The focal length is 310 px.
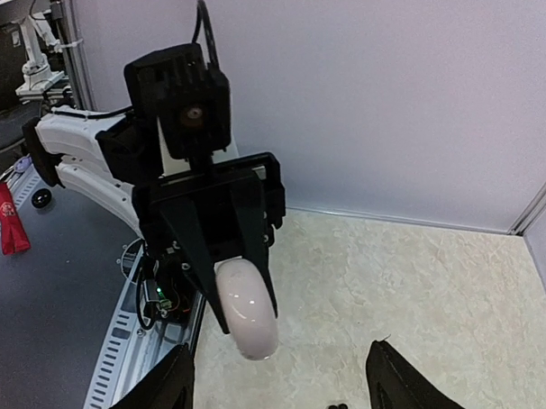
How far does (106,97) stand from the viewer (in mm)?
500

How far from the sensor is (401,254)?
527 mm

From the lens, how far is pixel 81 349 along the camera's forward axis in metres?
0.355

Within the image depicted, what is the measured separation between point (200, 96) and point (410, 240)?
529 mm

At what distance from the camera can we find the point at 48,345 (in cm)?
34.6

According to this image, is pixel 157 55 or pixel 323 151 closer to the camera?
pixel 157 55

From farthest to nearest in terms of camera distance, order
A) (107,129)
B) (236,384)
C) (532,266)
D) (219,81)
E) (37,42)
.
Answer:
(37,42), (532,266), (236,384), (107,129), (219,81)

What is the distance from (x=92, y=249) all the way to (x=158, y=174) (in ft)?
0.984

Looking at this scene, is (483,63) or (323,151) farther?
(323,151)

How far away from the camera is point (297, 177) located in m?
0.593

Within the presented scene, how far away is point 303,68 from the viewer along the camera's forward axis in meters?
0.440

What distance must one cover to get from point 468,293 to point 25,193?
0.949 m

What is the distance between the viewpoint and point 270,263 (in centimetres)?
49.6

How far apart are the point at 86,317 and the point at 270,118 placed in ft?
1.454

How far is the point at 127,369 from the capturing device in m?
0.349

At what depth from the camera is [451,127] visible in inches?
18.59

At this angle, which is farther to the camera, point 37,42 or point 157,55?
point 37,42

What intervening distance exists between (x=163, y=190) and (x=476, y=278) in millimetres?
579

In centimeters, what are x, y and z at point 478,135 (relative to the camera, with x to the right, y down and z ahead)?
(38.1, -12.7, 47.1)

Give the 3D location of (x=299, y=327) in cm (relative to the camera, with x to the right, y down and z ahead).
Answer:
(3.8, 17.9, 42.3)

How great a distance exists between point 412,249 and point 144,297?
0.471m

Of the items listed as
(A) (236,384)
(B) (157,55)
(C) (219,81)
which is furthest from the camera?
(A) (236,384)

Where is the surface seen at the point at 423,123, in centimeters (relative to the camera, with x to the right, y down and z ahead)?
(26.1, -14.0, 47.7)
